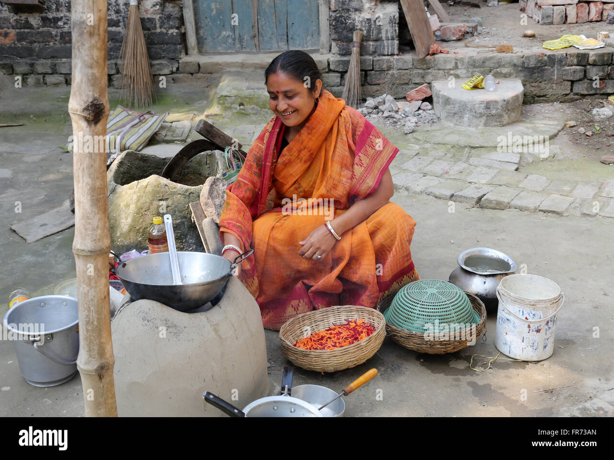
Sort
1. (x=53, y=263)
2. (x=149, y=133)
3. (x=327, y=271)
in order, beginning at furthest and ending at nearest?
(x=149, y=133)
(x=53, y=263)
(x=327, y=271)

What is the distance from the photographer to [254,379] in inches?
94.7

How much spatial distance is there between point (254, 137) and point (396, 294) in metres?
3.66

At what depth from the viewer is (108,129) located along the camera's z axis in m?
6.11

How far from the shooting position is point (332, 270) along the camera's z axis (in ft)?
10.1

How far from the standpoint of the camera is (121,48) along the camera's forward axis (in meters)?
7.16

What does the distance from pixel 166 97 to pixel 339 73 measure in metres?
2.20

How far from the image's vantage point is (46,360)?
8.75 ft

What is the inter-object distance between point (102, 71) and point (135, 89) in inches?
237

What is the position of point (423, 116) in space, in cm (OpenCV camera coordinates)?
(131, -128, 651)

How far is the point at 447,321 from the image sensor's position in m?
2.76

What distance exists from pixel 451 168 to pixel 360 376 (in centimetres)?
307

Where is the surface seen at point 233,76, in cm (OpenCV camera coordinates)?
(-90, -188, 706)

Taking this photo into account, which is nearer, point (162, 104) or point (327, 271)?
point (327, 271)

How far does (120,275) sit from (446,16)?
7156 mm

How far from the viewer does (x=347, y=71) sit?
7.02 metres

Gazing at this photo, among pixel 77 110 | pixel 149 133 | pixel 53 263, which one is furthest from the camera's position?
pixel 149 133

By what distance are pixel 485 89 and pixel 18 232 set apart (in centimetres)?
487

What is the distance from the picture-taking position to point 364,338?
267cm

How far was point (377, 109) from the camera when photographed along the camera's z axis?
6.81 meters

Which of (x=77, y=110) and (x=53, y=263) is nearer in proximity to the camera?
(x=77, y=110)

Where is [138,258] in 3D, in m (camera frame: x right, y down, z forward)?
(-0.70, 0.12, 2.40)

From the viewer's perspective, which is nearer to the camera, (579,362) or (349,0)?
(579,362)
